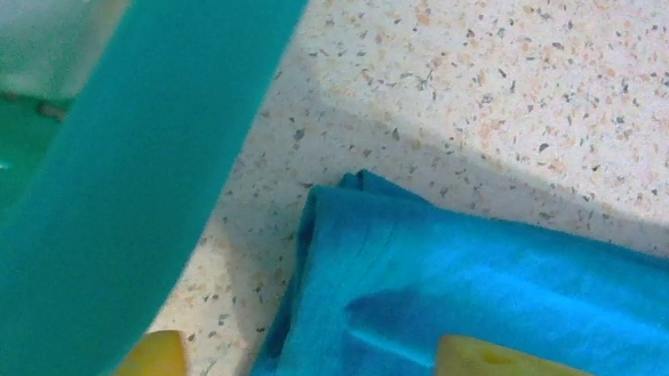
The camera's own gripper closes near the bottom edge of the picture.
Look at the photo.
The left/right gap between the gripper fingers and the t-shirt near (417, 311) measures 2.8cm to the right.
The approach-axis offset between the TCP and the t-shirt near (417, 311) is 2.1cm.
